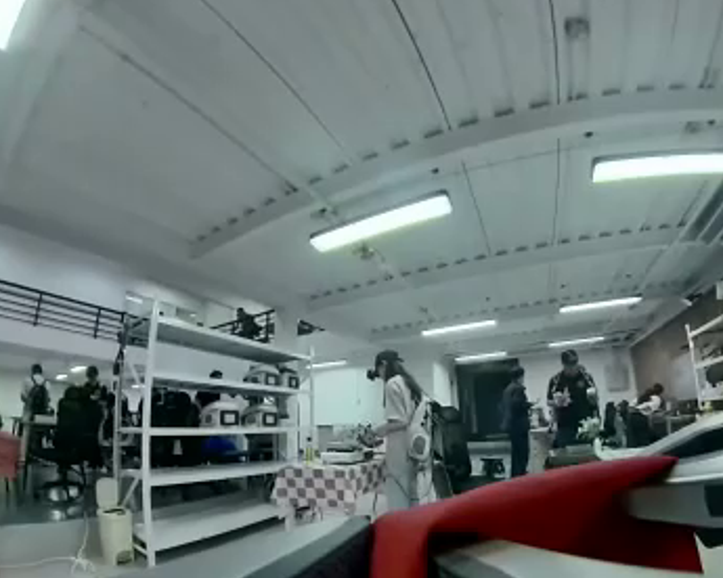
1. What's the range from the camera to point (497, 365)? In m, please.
5.25 m.
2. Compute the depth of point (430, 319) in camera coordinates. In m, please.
5.25 m.
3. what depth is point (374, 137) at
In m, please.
2.25 m.
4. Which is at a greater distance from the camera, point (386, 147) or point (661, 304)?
Point (661, 304).
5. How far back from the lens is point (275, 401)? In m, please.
3.72 m.
